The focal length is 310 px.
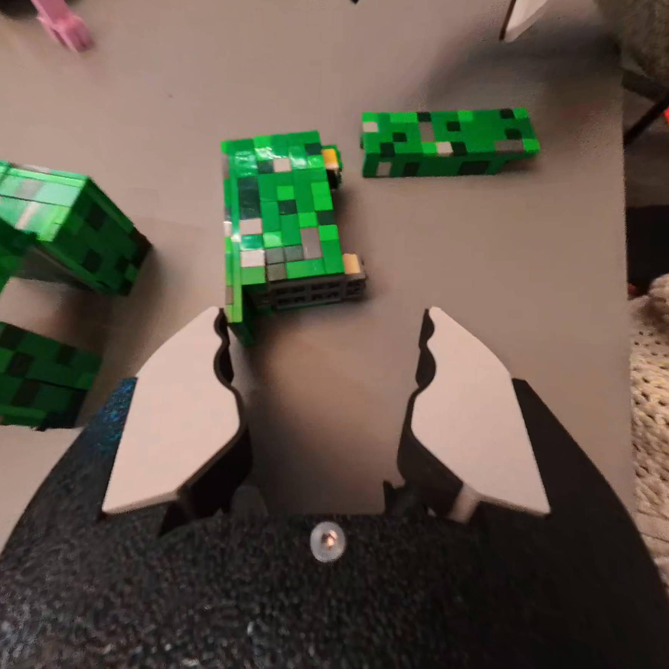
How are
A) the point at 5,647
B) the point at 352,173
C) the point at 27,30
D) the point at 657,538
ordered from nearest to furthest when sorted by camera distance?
1. the point at 5,647
2. the point at 657,538
3. the point at 352,173
4. the point at 27,30

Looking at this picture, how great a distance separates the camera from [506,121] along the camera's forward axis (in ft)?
0.585

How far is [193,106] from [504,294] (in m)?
0.228

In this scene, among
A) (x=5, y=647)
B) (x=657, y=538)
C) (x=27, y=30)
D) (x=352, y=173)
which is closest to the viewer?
(x=5, y=647)

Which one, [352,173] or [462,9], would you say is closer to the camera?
[352,173]

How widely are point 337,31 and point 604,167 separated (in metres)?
0.209

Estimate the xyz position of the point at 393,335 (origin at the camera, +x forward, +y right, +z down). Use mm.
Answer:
(154, 29, 0)

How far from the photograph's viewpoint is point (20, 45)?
211mm

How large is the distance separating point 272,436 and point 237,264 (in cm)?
7.6

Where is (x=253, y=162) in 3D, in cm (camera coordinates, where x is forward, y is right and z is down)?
(14.3, -3.9, -8.2)

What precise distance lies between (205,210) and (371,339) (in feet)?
0.395

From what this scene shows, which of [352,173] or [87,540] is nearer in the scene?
[87,540]

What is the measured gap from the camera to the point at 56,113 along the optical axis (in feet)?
0.630

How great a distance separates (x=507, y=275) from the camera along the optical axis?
0.547 feet

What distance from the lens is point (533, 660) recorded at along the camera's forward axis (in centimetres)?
4.0

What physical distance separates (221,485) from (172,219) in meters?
0.158

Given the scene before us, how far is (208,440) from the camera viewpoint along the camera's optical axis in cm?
6.9

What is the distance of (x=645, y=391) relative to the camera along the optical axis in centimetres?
15.1

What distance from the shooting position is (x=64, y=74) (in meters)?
0.203

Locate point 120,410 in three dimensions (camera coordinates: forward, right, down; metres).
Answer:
(0.075, -0.054, 0.019)

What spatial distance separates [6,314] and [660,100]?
4.044 feet

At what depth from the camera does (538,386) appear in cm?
14.8
